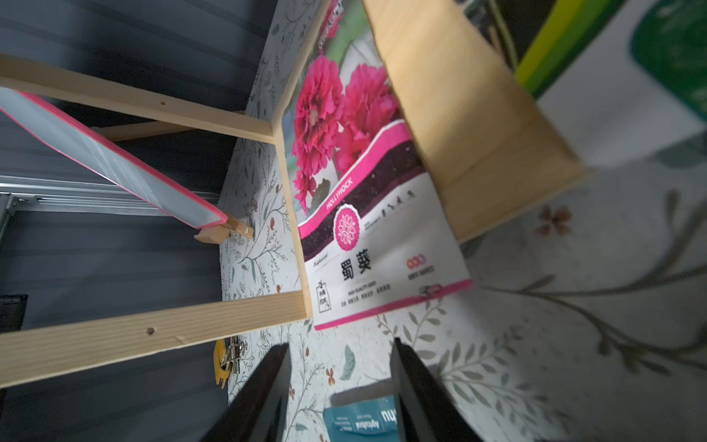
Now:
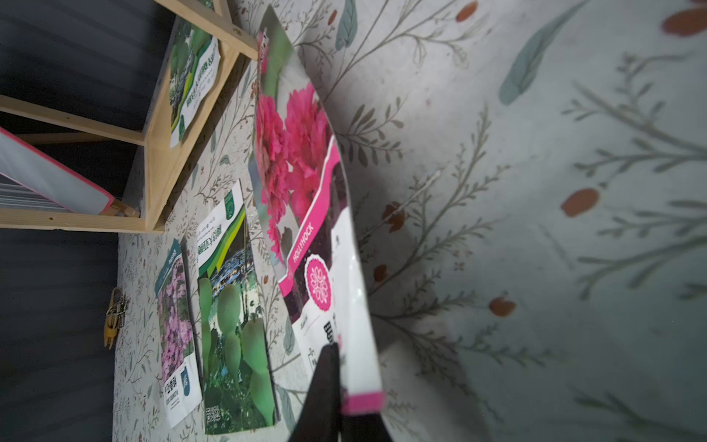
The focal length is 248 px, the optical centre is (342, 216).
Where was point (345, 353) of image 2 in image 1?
moved
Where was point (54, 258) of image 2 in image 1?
[159, 268]
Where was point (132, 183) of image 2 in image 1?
[234, 181]
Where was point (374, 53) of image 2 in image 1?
out of view
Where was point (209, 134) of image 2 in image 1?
hidden
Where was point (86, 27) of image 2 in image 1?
out of view
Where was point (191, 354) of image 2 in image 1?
out of view
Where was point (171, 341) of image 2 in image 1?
out of view
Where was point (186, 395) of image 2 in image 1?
out of view
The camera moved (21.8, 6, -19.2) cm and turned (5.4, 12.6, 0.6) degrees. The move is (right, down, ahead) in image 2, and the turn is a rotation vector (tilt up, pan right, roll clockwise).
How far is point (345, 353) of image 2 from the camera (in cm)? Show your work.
In image 1: it moved, so can't triangulate
Estimated depth: about 6.7 cm
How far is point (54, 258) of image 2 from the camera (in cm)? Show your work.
In image 1: (159, 268)
Lens distortion: small
Without the rotation = (159, 268) rotated by (-5.4, -12.6, -0.6) degrees = (49, 311)
Disparity in y = 311 - 258 = 53 px
Pixels from centre = 311 - 216 = 95 px
Depth = (focal length * move down - pixels from centre * move ahead) / disparity = (248 * 6 - 95 * (-19.2)) / 53 = (1488 - (-1824)) / 53 = 3312 / 53 = 62.5 cm
